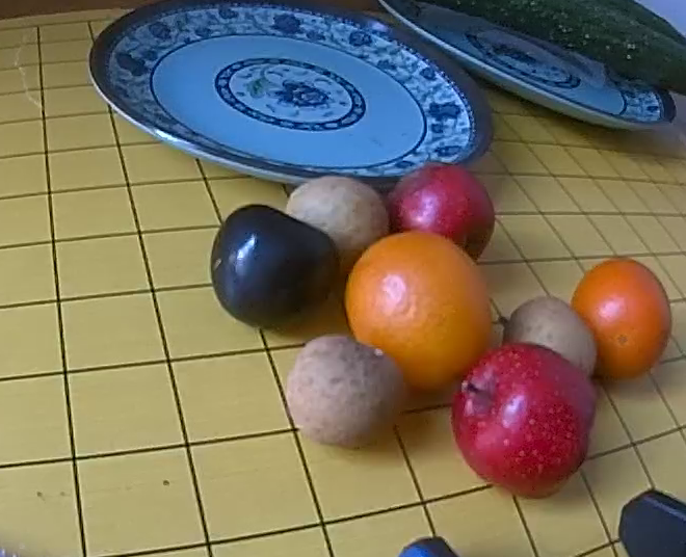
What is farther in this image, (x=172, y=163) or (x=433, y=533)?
(x=172, y=163)

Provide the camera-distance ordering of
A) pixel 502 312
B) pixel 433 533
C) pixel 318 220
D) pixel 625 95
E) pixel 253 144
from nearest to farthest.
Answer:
1. pixel 433 533
2. pixel 318 220
3. pixel 502 312
4. pixel 253 144
5. pixel 625 95

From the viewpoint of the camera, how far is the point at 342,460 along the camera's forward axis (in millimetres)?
133

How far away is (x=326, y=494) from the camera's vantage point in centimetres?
12.7

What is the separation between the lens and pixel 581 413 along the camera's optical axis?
0.411 feet

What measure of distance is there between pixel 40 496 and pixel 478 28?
33.3cm

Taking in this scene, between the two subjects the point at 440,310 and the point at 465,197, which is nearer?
the point at 440,310

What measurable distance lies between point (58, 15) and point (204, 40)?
0.080 metres

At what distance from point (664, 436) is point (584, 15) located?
22.1 cm

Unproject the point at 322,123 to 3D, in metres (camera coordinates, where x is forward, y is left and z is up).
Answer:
(0.223, 0.005, 0.055)

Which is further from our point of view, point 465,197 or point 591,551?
point 465,197

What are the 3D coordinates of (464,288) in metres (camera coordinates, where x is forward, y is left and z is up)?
(0.140, -0.027, -0.002)

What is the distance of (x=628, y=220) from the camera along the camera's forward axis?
244mm

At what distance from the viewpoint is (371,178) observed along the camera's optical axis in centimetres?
18.4

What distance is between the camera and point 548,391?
0.407ft

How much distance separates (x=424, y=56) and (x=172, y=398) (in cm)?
19.8

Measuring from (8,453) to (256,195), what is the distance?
10.8 cm

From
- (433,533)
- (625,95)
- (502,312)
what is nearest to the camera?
(433,533)

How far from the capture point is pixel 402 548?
112 millimetres

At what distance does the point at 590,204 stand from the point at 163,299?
17.6cm

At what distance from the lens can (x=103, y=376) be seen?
132 millimetres

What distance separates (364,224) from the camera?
159 mm

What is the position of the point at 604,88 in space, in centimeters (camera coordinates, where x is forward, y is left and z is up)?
(33.2, -15.6, 10.7)
